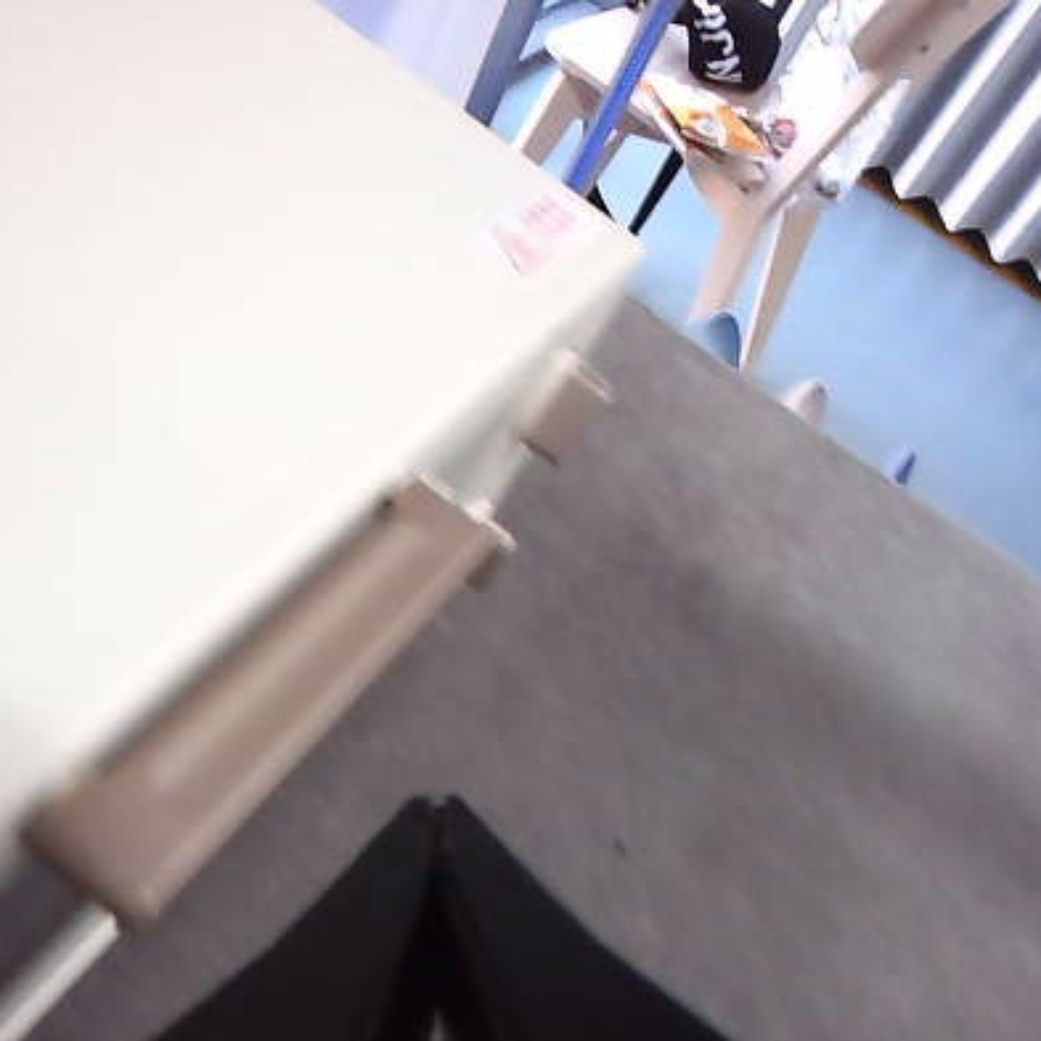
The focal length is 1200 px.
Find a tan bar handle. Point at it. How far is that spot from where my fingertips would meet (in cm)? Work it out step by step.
Where the fingertips would meet: at (442, 884), depth ≈ 12.3 cm
Tan bar handle: at (276, 708), depth ≈ 25.3 cm
Forward = object depth - fingertip depth = 25.3 - 12.3 = 13.0 cm
Right of the fingertips ≈ -3.4 cm
Down from the fingertips ≈ -0.6 cm
Straight-line distance = √(forward² + right² + down²) = √(13.0² + (-3.4)² + (-0.6)²) = 13.5 cm
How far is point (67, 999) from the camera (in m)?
0.385
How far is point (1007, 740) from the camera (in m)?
0.644
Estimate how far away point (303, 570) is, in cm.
27.3
